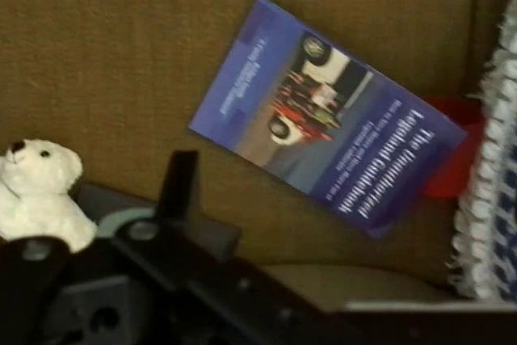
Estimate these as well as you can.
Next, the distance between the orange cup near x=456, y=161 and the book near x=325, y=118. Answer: 130 millimeters.
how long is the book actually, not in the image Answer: 229 millimeters.
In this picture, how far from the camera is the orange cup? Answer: 567 millimeters.
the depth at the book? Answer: 583 millimeters.
